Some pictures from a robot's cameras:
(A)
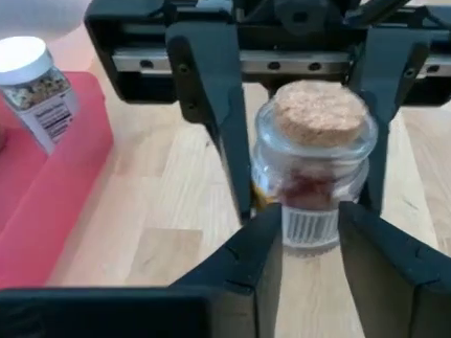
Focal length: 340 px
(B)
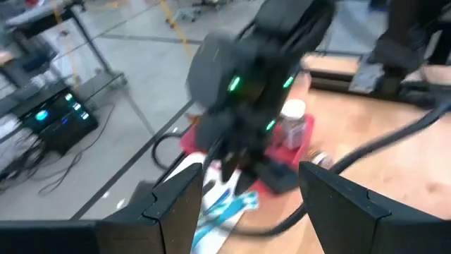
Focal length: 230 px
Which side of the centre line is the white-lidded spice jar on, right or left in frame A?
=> left
